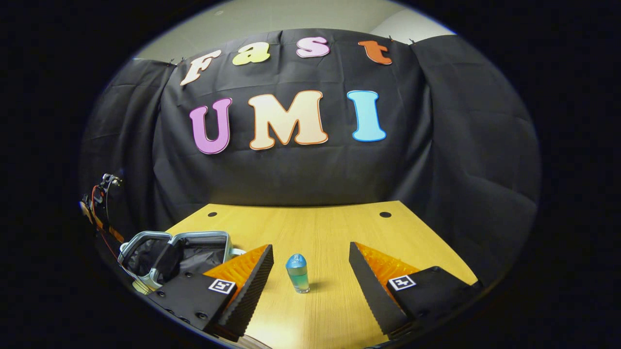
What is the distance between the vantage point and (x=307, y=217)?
65.4cm

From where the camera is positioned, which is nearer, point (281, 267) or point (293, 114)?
point (281, 267)

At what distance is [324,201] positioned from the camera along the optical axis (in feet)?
2.506

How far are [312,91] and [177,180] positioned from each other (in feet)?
3.224

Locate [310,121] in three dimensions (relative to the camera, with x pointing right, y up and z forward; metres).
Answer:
(0.000, 0.307, 0.681)

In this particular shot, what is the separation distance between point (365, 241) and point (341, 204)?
1.053 ft

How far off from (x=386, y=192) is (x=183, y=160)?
117.9cm

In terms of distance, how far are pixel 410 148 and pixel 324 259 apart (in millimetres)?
748

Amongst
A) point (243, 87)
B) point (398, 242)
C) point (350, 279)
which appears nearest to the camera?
point (350, 279)

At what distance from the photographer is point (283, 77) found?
0.654 m

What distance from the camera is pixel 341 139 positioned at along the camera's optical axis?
0.695 m

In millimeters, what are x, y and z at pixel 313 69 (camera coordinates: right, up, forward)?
(16, 685, 647)

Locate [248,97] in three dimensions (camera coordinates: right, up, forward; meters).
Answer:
(-0.314, 0.479, 0.652)

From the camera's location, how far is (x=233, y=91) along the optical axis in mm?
635

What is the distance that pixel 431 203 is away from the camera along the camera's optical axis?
76.6 centimetres

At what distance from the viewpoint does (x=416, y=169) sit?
74.7cm

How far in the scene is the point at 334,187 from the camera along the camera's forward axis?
742 mm

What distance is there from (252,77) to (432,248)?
46.15 inches

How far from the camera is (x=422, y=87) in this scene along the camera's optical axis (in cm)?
62.2

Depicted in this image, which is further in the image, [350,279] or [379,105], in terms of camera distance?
[379,105]

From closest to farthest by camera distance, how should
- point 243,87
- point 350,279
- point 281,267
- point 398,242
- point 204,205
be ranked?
point 350,279 < point 281,267 < point 398,242 < point 243,87 < point 204,205

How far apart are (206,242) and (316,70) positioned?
1.005m

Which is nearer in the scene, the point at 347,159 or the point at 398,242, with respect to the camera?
the point at 398,242
